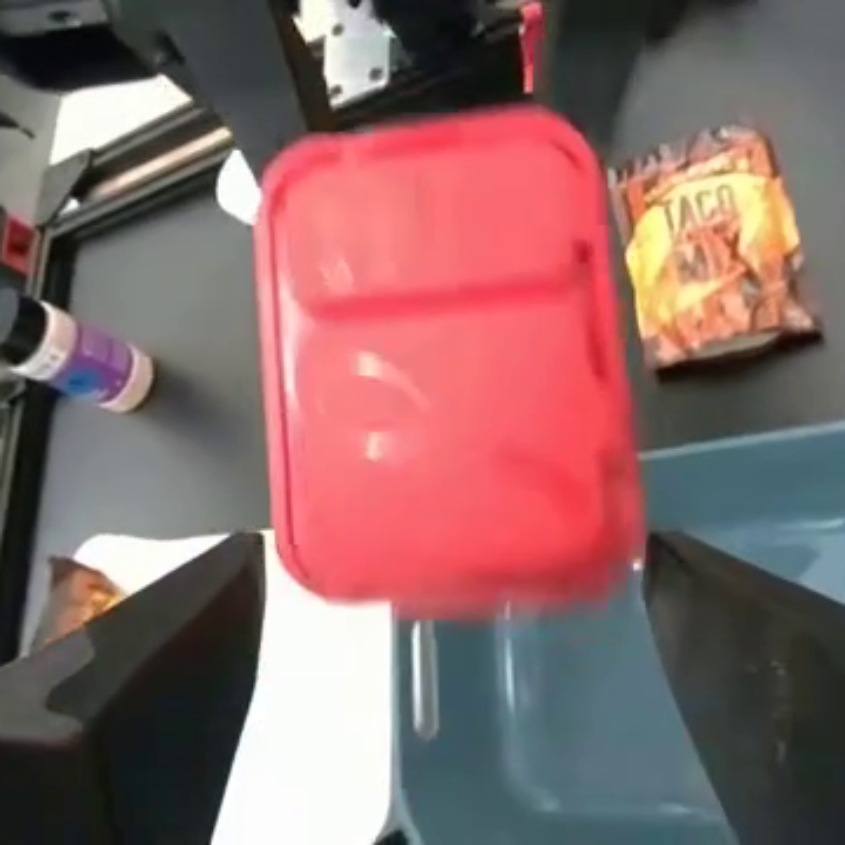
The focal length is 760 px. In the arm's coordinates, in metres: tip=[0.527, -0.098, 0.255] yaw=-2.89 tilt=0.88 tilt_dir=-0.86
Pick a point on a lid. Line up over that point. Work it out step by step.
Lid: at (449, 353)
Going straight down, the gripper lands at: (459, 561)
Offset right in the picture: about 0.008 m
Offset up in the picture: about 0.022 m
Picture right, in the arm's axes = (cos(yaw), sin(yaw)) = (cos(-2.89), sin(-2.89)) = (-0.969, -0.249)
Picture up, in the arm's axes = (-sin(yaw), cos(yaw)) = (0.249, -0.969)
Move = offset right * picture right + offset up * picture up = 0.008 * (-0.969, -0.249) + 0.022 * (0.249, -0.969) = (-0.002, -0.023) m
Goal = tip + move = (0.527, -0.098) + (-0.002, -0.023) = (0.525, -0.121) m
Distance to move = sqrt((-0.002)^2 + (-0.023)^2) = 0.023 m
Lined up to begin with (within 0.02 m)? 0.023 >= 0.02, so no
